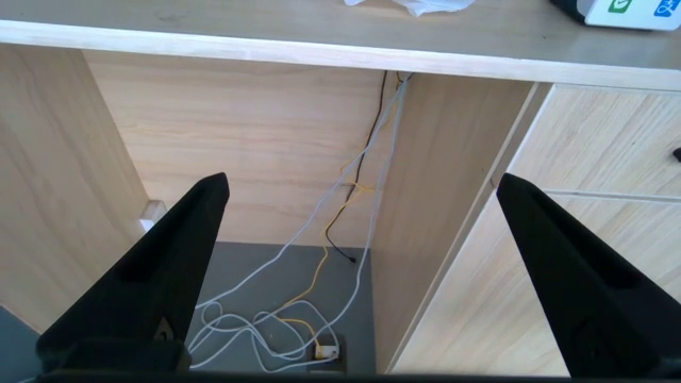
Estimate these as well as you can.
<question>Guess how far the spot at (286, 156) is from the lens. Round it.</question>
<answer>101 cm</answer>
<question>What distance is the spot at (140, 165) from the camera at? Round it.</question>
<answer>104 cm</answer>
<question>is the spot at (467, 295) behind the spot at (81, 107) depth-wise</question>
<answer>No</answer>
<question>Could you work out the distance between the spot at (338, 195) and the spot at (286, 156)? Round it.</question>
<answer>21 cm</answer>
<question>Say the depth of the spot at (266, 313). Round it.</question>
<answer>113 cm</answer>
